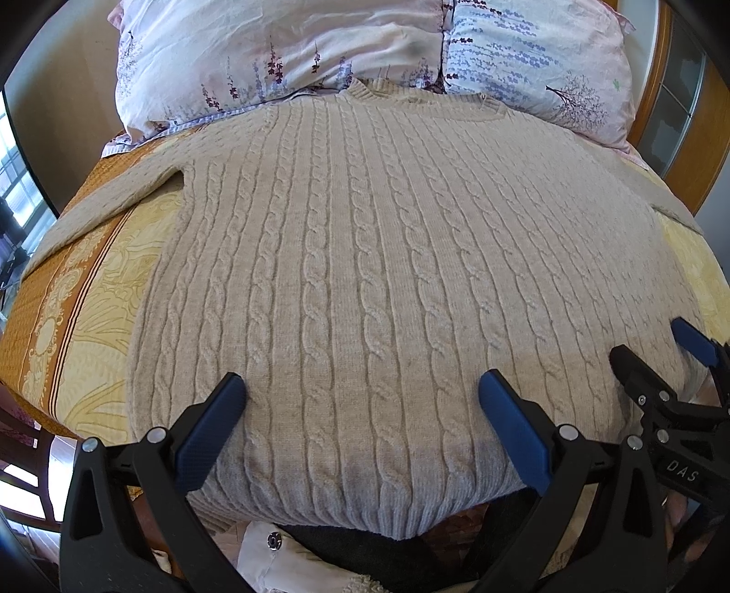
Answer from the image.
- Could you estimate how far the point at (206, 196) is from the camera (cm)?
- 17.1 cm
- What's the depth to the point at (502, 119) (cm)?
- 27.3 cm
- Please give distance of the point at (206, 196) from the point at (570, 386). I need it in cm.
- 25.1 cm
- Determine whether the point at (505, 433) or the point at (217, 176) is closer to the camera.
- the point at (505, 433)
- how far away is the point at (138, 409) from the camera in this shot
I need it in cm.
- 9.4 cm
